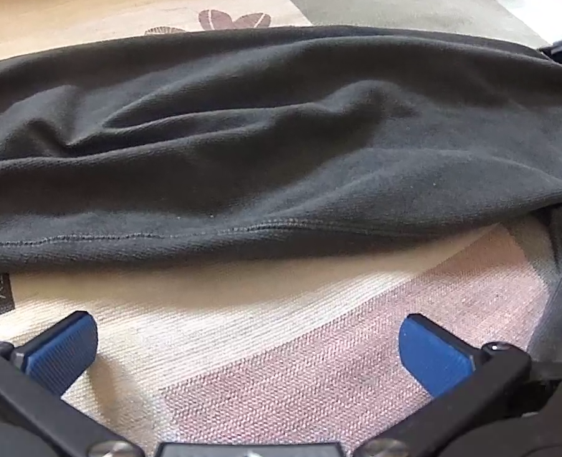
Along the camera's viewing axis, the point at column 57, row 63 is 8.4 in out.
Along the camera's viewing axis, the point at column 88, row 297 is 6.2 in out.
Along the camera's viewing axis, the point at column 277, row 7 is 11.8 in out.
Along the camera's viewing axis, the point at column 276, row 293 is 6.8 in out.
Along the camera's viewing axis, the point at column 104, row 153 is 7.0 in out.
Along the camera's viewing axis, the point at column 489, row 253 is 7.9 in out.
